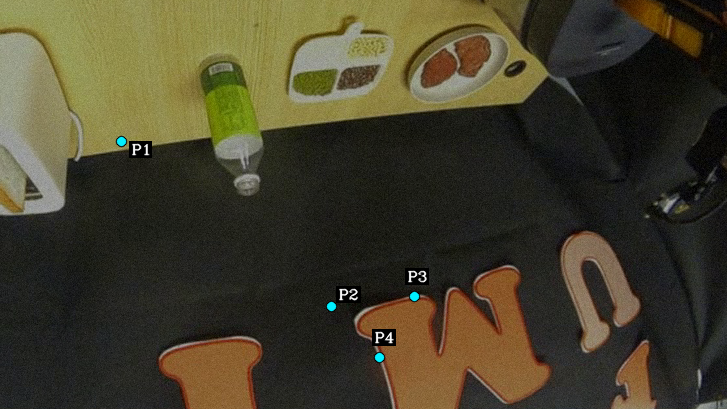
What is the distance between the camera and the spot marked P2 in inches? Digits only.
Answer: 25.3
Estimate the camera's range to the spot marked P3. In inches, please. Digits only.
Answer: 27.4
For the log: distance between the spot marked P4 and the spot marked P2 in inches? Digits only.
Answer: 4.9
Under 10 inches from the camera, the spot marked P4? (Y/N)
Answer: N
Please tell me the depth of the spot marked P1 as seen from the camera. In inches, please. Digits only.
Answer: 22.2
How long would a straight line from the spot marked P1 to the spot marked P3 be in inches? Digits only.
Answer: 22.2
